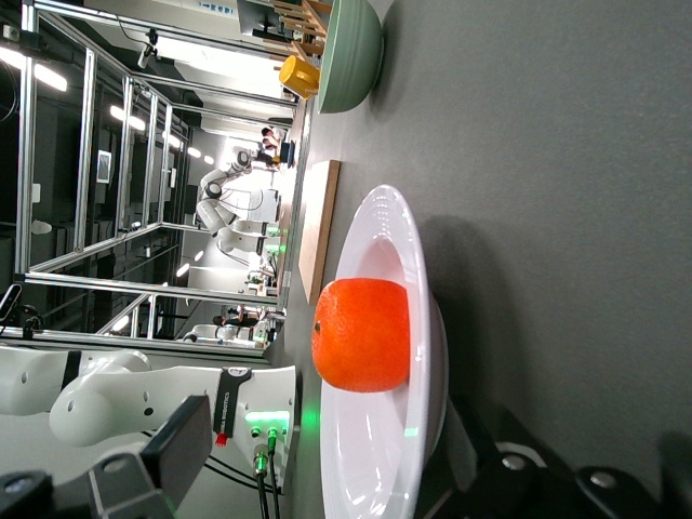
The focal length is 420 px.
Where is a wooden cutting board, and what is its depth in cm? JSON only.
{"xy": [322, 175], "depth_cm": 72.3}
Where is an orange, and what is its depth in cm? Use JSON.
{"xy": [361, 337], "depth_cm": 21.0}
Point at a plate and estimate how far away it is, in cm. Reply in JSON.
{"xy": [378, 437], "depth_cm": 25.5}
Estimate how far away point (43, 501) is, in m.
0.10
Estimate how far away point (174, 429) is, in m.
0.12
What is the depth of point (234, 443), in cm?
83.0
